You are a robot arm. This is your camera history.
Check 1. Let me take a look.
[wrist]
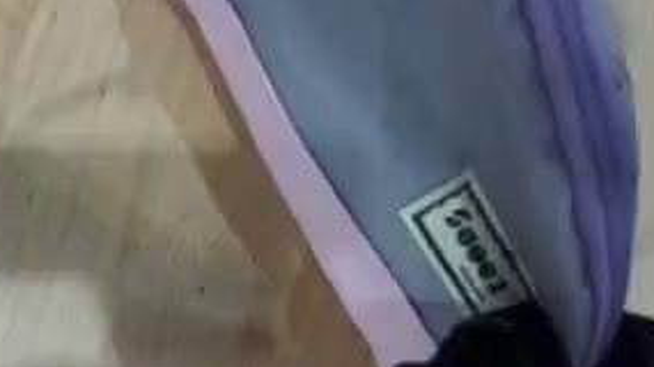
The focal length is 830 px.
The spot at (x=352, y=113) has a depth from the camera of 8 inches.
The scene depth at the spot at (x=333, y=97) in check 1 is 8 inches.
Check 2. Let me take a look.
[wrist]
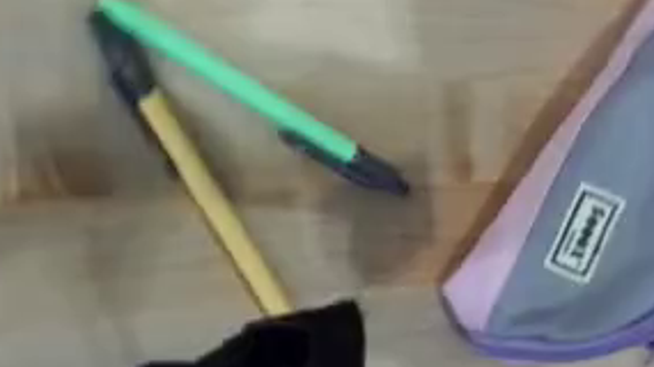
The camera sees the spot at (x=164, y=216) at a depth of 13 inches.
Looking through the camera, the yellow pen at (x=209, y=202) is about 13 inches away.
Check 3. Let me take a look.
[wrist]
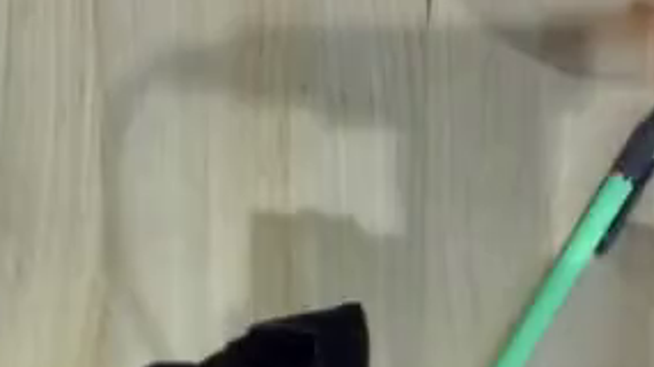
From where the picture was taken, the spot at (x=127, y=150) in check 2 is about 12 inches away.
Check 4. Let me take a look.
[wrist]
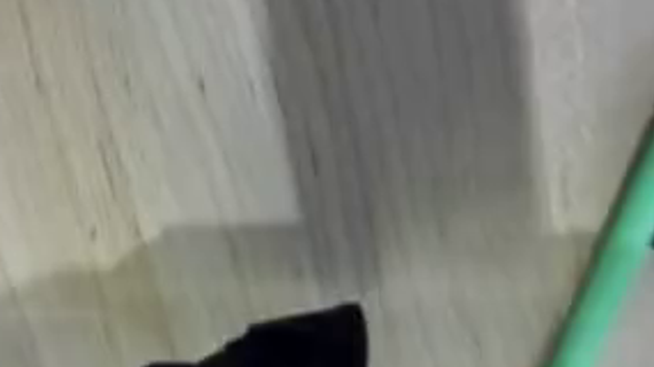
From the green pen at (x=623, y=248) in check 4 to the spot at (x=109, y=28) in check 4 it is 5 inches.
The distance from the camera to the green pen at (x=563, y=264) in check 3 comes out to 13 inches.
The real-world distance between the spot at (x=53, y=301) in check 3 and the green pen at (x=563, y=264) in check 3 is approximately 9 inches.
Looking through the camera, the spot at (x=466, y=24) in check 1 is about 7 inches away.
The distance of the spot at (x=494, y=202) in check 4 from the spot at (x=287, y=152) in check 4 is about 2 inches.
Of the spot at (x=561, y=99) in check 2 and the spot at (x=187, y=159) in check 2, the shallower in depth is the spot at (x=187, y=159) in check 2.
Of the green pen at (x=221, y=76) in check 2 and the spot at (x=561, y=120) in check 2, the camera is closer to the green pen at (x=221, y=76) in check 2.
